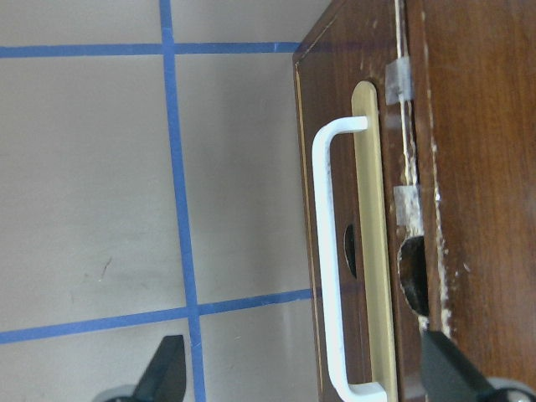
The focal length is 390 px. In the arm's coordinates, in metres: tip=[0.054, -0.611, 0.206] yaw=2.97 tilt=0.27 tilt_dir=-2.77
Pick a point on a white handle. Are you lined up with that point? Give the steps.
White handle: pixel (336, 360)
Where the gripper would land: (234, 269)
Offset right in the picture ≈ 0.038 m
Offset up in the picture ≈ -0.034 m
Picture right, in the arm's axes = (cos(yaw), sin(yaw)) = (cos(2.97), sin(2.97)) = (-0.985, 0.171)
Picture up, in the arm's axes = (-sin(yaw), cos(yaw)) = (-0.171, -0.985)
Move = offset right * picture right + offset up * picture up = 0.038 * (-0.985, 0.171) + (-0.034) * (-0.171, -0.985) = (-0.032, 0.040) m
Goal = tip + move = (0.054, -0.611) + (-0.032, 0.040) = (0.022, -0.571) m
Distance to move = sqrt((-0.032)^2 + 0.040^2) = 0.051 m
Lined up (within 0.02 m)? 0.051 >= 0.02, so no
